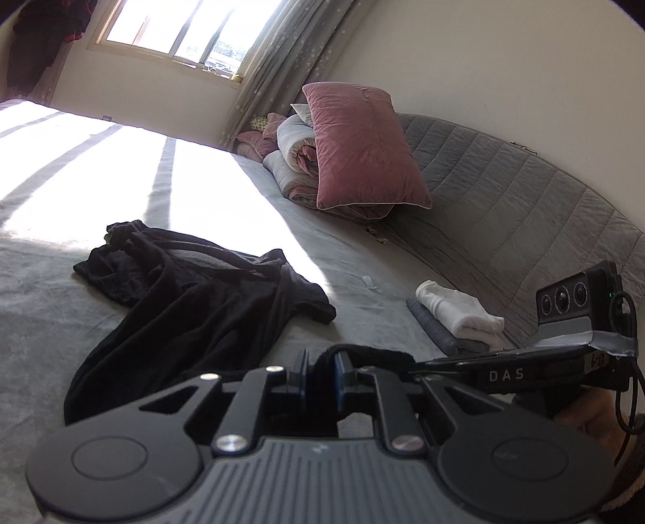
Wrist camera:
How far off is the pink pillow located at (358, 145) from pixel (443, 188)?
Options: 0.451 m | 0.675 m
0.451 m
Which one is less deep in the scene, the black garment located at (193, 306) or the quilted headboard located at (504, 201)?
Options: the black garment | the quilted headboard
the black garment
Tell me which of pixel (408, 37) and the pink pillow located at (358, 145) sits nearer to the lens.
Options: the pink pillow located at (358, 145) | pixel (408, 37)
the pink pillow located at (358, 145)
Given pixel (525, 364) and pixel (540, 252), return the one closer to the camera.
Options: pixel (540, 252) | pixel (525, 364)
pixel (525, 364)
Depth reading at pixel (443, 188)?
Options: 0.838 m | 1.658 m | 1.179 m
1.179 m
